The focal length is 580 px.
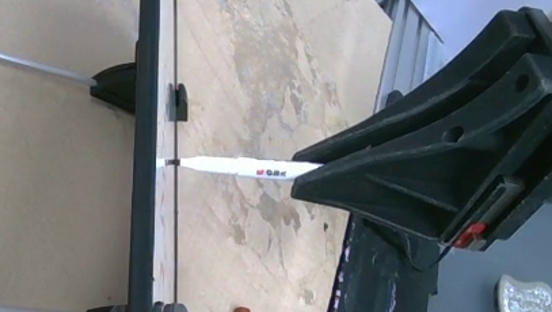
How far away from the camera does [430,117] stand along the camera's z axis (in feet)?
0.96

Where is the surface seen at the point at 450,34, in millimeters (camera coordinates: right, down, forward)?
(230, -160, 853)

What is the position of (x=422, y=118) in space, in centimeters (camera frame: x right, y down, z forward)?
(6.7, -1.7, 29.3)

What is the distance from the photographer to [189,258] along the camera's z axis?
0.39m

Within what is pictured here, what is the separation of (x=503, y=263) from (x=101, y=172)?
1.797 ft

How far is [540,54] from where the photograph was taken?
268 millimetres

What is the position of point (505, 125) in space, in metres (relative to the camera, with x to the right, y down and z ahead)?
(0.092, -0.011, 0.259)

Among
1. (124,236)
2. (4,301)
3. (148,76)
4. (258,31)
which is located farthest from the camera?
(258,31)

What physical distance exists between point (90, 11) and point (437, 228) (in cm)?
27.3

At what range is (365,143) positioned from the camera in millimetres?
301

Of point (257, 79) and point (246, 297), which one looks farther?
point (257, 79)

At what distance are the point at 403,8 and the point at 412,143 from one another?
569mm

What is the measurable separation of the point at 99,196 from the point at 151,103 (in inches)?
8.71

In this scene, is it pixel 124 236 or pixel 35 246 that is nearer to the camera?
pixel 35 246

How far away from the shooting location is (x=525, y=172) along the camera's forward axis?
28.0 cm

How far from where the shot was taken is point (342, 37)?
2.197 ft

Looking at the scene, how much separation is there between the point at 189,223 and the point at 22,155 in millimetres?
123

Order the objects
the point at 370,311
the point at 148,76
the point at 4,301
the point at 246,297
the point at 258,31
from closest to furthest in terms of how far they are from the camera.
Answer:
the point at 148,76 < the point at 4,301 < the point at 246,297 < the point at 370,311 < the point at 258,31

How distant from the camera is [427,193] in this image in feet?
0.97

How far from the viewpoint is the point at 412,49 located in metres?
0.78

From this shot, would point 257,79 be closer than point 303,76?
Yes

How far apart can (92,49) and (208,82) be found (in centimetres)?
10.5

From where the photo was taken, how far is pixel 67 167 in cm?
34.4
